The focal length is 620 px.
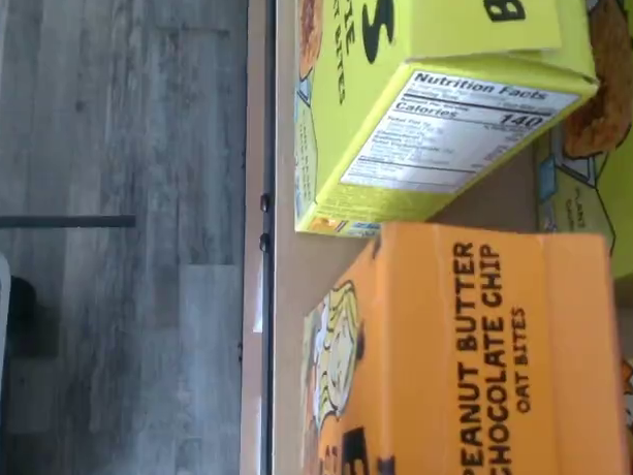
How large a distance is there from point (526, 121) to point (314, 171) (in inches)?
3.64

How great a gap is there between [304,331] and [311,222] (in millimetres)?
48

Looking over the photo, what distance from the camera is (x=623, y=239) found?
0.232m

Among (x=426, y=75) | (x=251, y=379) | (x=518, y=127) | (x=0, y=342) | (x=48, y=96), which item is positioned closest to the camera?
(x=426, y=75)

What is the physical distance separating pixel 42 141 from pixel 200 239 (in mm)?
300

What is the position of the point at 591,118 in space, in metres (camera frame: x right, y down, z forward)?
(0.112, -0.049, 0.256)

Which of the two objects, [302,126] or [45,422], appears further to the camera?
[45,422]

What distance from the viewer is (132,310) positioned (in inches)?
38.22

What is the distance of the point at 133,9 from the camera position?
1114 mm

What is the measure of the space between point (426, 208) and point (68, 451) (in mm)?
843

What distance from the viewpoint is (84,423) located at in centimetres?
91.8

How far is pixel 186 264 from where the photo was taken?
1002 mm

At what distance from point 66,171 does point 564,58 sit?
99.1 cm

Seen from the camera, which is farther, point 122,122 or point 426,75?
point 122,122

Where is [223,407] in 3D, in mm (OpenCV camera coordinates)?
(-142, 259, 949)

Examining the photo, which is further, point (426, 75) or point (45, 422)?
point (45, 422)

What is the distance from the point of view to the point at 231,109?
1.088 metres

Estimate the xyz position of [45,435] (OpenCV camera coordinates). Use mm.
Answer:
(-392, 286, 908)

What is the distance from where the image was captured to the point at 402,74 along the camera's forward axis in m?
0.145

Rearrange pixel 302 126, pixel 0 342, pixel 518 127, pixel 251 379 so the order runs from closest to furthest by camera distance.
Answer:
pixel 518 127 < pixel 302 126 < pixel 0 342 < pixel 251 379

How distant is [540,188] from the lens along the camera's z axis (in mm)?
295

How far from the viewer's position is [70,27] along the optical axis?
1091 millimetres

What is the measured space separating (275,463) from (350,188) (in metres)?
0.122
